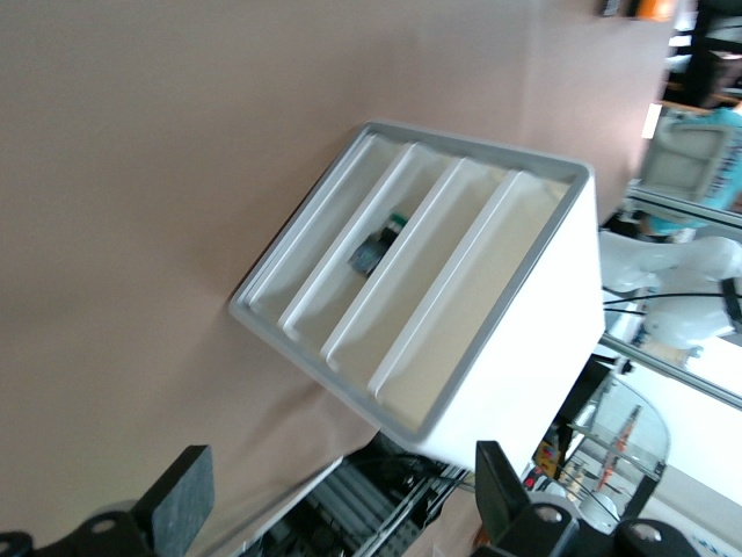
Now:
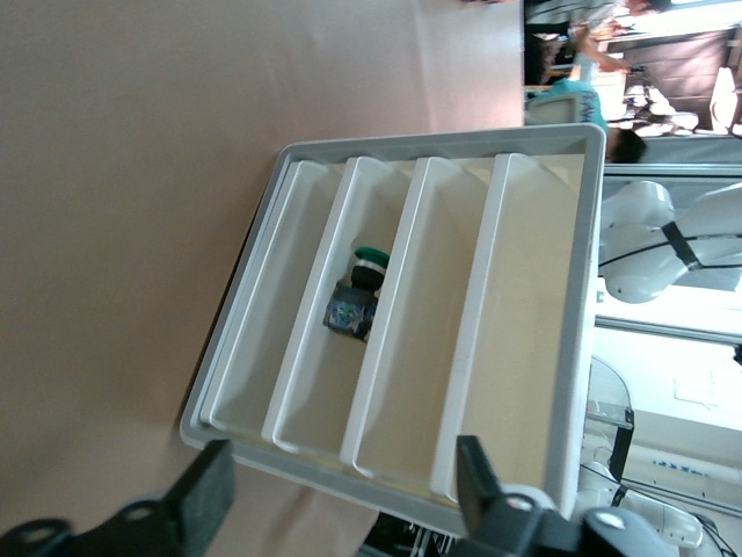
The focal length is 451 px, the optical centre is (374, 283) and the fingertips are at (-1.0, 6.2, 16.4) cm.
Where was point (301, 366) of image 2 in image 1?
[322, 284]
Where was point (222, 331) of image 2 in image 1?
[277, 245]
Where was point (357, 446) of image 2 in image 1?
[334, 346]
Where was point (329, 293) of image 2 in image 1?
[361, 240]
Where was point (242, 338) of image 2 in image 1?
[290, 254]
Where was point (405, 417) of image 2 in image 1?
[375, 341]
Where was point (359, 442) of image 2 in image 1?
[337, 345]
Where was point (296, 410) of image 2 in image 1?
[309, 314]
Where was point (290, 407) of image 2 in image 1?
[305, 310]
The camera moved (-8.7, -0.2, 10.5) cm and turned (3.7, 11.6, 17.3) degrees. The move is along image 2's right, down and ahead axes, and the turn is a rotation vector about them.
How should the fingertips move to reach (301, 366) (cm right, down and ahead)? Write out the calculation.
Same point in image 1: (322, 284)
Lens distortion: small
With the camera's turn undone = (322, 284) rotated by (-3.7, -11.6, -17.3) degrees = (234, 344)
Disparity in x = 234 - 301 = -67 px
Pixels from centre = 234 - 374 = -140 px
Depth = (focal length · move right - pixels from centre · move ahead) / disparity = (451 · (-8.7) - (-140) · 10.5) / (-67) = (-3923.7 - (-1470)) / (-67) = -2453.7 / (-67) = 36.6 cm
Right of the camera = (x - centre x) · depth / focal length = (301 - 374) · 36.6 / 451 = -5.9 cm
Down from the camera = (y - centre y) · depth / focal length = (366 - 283) · 36.6 / 451 = 6.7 cm
Offset = (right, down, depth) - fingertips = (-5.9, 6.7, 36.6) - (-1.0, 6.2, 16.4) = (-4.9, 0.5, 20.2) cm
Would closing now pinch that exact spot? no
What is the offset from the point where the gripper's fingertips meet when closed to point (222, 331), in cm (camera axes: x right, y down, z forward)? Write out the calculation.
Same point in image 1: (277, 245)
Lens distortion: small
With the camera's turn undone = (277, 245) rotated by (-3.7, -11.6, -17.3) degrees = (174, 319)
Disparity in x = 174 - 222 = -48 px
Pixels from centre = 174 - 374 = -200 px
Depth = (focal length · move right - pixels from centre · move ahead) / disparity = (451 · (-8.7) - (-200) · 10.5) / (-48) = (-3923.7 - (-2100)) / (-48) = -1823.7 / (-48) = 38.0 cm
Right of the camera = (x - centre x) · depth / focal length = (222 - 374) · 38.0 / 451 = -12.8 cm
Down from the camera = (y - centre y) · depth / focal length = (331 - 283) · 38.0 / 451 = 4.0 cm
Offset = (right, down, depth) - fingertips = (-12.8, 4.0, 38.0) - (-1.0, 6.2, 16.4) = (-11.8, -2.2, 21.6) cm
Would closing now pinch that exact spot? no
